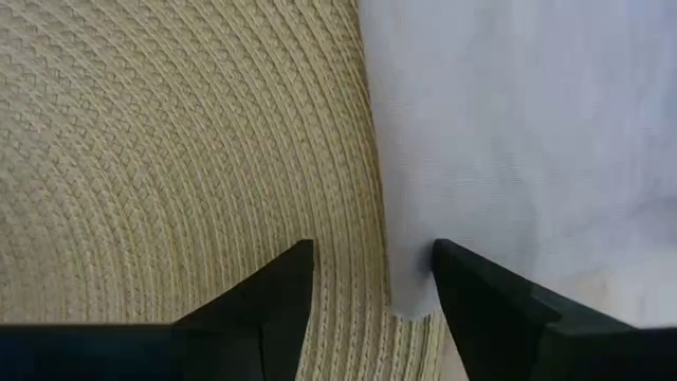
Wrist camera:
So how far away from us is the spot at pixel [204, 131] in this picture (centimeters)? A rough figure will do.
11

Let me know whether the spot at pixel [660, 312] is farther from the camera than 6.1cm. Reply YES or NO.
YES

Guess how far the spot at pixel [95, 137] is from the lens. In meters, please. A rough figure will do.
0.10

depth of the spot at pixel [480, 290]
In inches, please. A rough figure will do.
3

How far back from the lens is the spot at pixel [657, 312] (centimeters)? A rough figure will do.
14

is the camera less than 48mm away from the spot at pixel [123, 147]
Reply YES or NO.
NO

